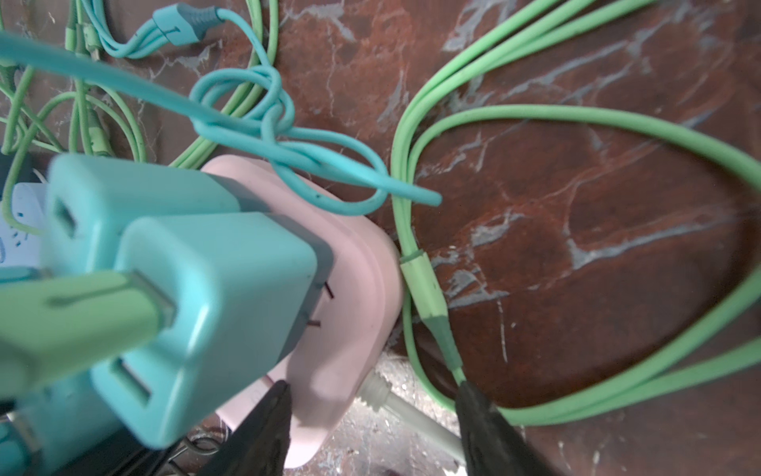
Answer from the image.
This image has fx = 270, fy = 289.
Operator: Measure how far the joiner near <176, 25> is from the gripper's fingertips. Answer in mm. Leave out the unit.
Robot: 182
